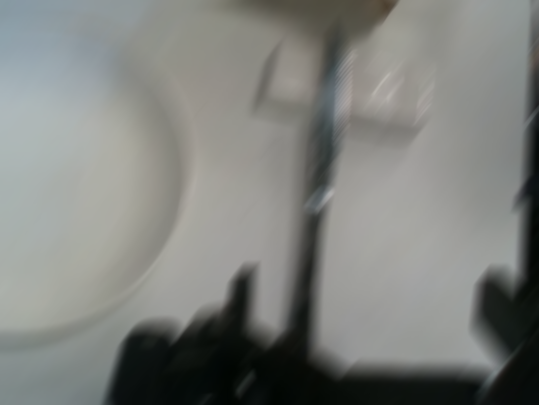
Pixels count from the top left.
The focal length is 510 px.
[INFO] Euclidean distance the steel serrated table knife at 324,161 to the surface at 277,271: 7.3 cm.
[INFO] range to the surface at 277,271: 30.8 cm.
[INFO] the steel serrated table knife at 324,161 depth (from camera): 30.8 cm.
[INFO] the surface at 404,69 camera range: 33.1 cm.
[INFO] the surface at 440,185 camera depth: 32.9 cm.
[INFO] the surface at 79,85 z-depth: 31.5 cm.
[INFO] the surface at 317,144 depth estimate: 31.0 cm.
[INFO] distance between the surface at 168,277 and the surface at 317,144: 12.0 cm.
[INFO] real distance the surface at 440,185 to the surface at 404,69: 7.9 cm.
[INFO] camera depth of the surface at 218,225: 31.2 cm.
